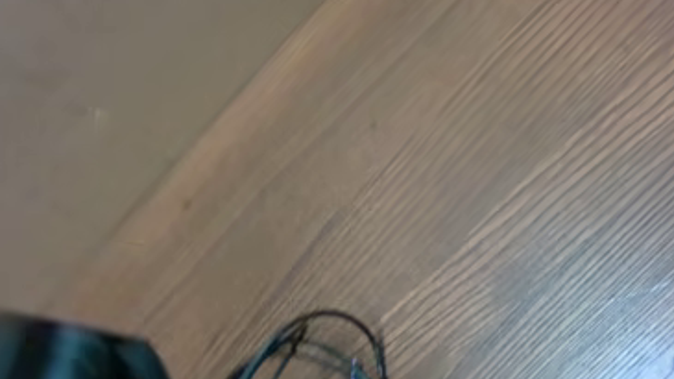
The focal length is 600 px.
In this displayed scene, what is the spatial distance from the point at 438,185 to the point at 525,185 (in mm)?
77

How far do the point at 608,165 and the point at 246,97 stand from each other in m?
0.438

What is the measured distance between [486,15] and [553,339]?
0.305 metres

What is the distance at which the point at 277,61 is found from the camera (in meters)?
0.720

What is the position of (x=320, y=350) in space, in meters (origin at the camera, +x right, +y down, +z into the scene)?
(-0.014, 0.138, 0.509)

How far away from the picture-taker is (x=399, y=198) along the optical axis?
52.4 centimetres

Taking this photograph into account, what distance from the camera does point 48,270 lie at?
77.7 cm

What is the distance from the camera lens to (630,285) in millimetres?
379

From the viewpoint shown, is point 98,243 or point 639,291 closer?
point 639,291

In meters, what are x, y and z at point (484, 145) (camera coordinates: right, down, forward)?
(0.124, -0.036, 0.495)

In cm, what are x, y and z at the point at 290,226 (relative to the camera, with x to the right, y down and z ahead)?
(-4.4, 3.7, 59.2)

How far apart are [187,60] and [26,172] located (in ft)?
0.719

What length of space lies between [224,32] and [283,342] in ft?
1.178

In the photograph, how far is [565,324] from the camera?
393 mm

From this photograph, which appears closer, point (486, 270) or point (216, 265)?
point (486, 270)

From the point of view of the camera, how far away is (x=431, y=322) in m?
0.455

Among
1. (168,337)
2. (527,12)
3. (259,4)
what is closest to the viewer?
(527,12)

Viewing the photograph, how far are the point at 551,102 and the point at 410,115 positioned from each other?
13.3cm

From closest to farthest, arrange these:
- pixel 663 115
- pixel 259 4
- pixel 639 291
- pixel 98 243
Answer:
pixel 639 291 → pixel 663 115 → pixel 259 4 → pixel 98 243

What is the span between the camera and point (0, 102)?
639mm

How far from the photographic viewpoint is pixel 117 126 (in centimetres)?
70.4

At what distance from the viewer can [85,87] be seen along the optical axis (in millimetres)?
665
